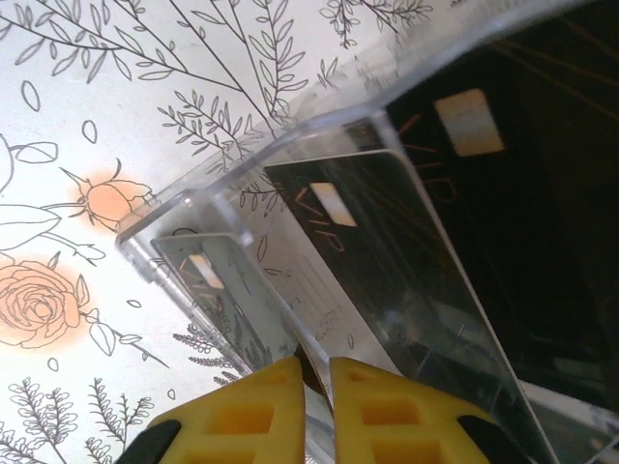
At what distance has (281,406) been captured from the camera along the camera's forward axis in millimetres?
68

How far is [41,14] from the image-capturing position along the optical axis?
0.096 m

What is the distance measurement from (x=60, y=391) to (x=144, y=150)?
0.080 m

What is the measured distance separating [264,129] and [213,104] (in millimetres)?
17

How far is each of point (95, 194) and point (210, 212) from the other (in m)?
0.033

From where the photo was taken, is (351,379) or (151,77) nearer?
(351,379)

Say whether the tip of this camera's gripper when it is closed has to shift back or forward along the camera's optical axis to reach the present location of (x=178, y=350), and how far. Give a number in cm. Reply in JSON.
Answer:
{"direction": "forward", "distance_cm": 3.4}

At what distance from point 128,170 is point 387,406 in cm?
9.4

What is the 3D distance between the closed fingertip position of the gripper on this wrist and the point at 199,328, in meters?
0.052

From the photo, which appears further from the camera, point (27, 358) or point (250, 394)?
point (27, 358)

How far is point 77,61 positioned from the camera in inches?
3.94

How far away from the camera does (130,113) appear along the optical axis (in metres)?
0.107

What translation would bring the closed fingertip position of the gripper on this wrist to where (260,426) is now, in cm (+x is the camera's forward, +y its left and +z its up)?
(-2.2, 1.1, -0.1)

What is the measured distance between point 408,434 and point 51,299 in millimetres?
107

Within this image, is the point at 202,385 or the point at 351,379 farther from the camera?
the point at 202,385

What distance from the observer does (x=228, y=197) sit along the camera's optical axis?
12.1 cm

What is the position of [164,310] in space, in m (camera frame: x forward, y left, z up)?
(0.123, 0.048, -0.026)

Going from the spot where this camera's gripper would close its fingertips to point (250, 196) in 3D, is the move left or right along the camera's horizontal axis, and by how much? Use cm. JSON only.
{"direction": "left", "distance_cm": 2.1}

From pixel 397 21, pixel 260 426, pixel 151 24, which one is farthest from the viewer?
pixel 397 21

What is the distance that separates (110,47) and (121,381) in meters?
0.102

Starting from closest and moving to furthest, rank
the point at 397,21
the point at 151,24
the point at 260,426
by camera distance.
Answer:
1. the point at 260,426
2. the point at 151,24
3. the point at 397,21

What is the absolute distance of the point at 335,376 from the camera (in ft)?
0.259

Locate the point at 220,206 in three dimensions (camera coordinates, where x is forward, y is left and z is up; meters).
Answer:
(0.121, 0.030, 0.008)

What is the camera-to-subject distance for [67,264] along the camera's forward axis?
11.0cm

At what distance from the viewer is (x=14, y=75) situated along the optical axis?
9.7cm

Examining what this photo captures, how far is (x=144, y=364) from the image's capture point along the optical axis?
12.5 cm

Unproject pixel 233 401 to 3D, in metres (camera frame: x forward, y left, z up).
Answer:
(0.070, 0.015, -0.032)
